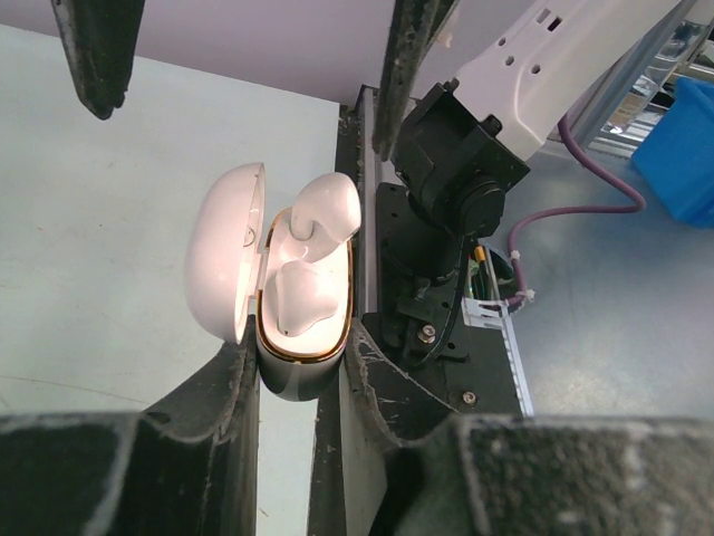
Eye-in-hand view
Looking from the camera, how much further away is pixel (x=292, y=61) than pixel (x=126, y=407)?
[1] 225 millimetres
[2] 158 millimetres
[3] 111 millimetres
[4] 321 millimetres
4
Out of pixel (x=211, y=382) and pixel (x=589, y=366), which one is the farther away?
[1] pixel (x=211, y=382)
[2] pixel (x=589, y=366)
2
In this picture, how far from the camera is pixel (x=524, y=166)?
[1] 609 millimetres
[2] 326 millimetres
2
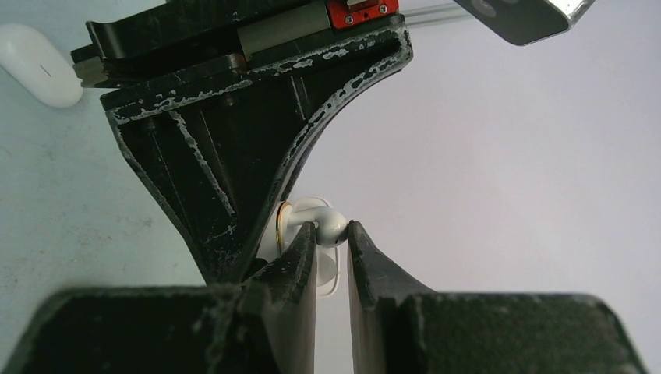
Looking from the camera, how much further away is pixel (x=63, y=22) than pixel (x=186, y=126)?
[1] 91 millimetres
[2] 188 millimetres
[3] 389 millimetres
2
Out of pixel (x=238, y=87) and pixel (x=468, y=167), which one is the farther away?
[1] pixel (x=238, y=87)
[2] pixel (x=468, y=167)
2
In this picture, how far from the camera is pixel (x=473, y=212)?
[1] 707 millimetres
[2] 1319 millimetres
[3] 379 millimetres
1
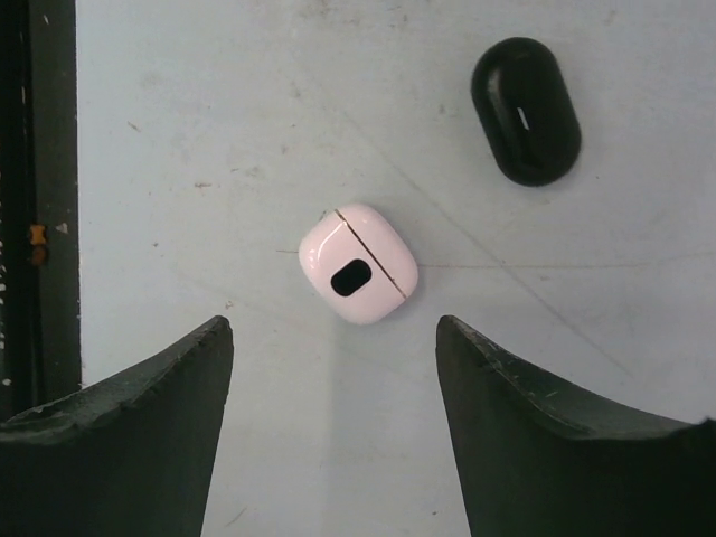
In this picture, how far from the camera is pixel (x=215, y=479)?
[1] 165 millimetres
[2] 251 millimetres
2
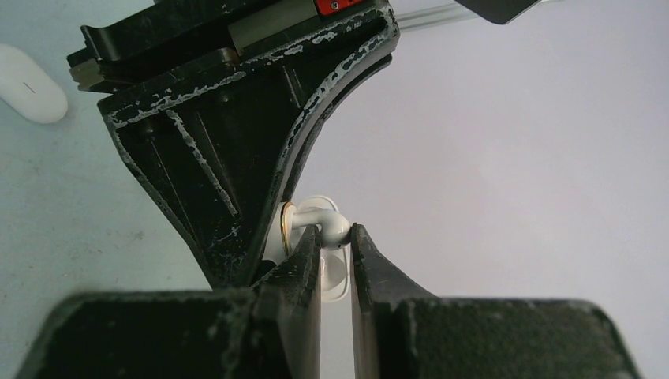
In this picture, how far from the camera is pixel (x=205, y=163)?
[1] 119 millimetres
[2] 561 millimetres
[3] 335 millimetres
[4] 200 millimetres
1
